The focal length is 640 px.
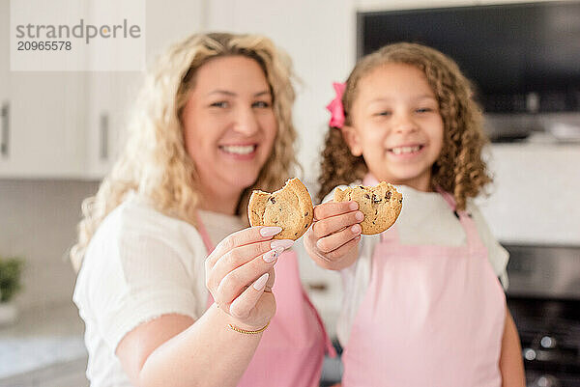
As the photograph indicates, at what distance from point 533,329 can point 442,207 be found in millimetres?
831

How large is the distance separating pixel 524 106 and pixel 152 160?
2.66ft

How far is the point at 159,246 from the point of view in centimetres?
59

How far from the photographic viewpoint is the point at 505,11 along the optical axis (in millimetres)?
1150

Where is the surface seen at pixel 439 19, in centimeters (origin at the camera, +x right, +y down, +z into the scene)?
(27, -32, 117)

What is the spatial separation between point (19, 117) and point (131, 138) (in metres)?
0.60

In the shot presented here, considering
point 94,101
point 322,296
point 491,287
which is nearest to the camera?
point 491,287

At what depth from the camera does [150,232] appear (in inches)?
23.6

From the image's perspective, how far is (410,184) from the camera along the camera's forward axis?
57 cm

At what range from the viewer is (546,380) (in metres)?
1.17

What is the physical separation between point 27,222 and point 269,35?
0.75m

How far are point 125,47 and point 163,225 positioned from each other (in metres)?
0.17

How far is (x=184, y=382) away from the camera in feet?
1.62

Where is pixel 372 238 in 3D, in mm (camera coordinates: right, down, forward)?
(76, 42, 590)

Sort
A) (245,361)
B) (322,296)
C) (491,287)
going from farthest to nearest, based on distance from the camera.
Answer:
(322,296) > (491,287) > (245,361)

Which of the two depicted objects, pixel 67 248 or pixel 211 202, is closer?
pixel 211 202

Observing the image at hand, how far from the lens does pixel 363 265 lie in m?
0.59

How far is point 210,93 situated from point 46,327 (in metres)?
0.88

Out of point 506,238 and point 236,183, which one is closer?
point 236,183

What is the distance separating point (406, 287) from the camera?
58 centimetres

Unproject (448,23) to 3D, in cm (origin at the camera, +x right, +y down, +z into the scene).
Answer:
(29, -31, 116)

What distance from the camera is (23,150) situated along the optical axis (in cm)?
126
